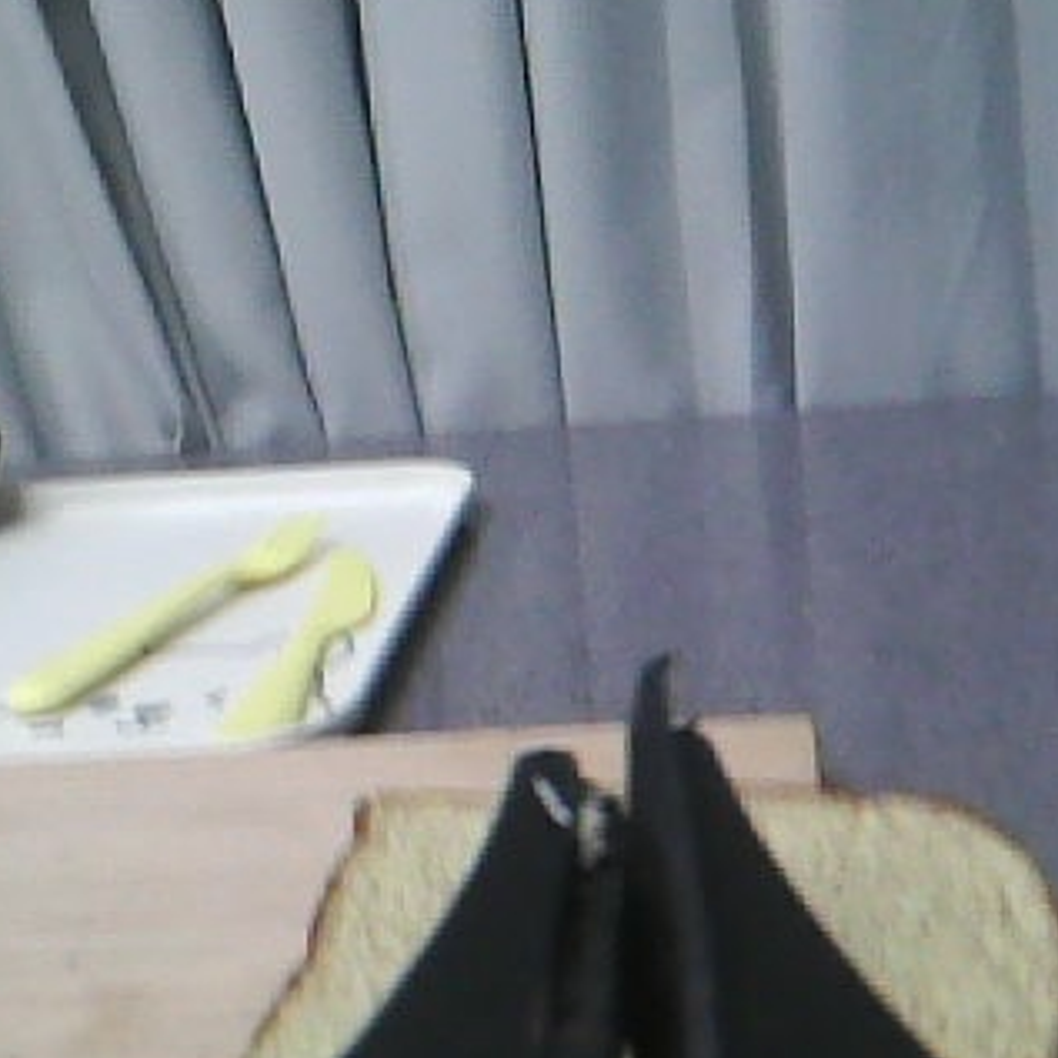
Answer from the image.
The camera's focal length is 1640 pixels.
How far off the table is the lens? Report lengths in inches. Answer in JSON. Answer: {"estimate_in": 7.8}
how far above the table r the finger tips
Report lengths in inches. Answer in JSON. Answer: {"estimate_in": 5.4}
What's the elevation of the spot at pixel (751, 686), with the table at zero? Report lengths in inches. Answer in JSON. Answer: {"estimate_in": 0.0}
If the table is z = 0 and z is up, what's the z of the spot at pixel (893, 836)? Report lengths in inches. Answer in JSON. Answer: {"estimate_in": 1.4}
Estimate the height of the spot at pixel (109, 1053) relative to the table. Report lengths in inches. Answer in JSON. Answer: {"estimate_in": 0.6}
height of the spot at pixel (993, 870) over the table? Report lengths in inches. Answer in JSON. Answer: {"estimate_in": 1.3}
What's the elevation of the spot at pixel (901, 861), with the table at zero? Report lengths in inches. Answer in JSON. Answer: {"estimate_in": 1.3}
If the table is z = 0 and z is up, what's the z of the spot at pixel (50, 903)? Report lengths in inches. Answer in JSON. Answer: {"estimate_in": 0.7}
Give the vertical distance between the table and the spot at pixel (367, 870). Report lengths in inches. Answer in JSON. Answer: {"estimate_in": 1.4}
